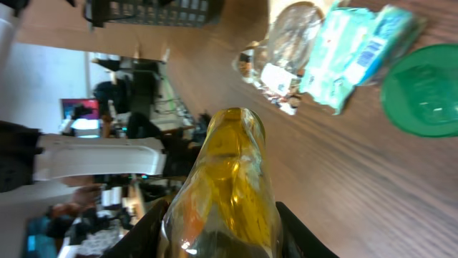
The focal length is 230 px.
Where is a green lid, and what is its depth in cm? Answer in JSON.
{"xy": [420, 83], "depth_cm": 16.5}
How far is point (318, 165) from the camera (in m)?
0.340
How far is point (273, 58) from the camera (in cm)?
36.1
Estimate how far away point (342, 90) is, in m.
0.284
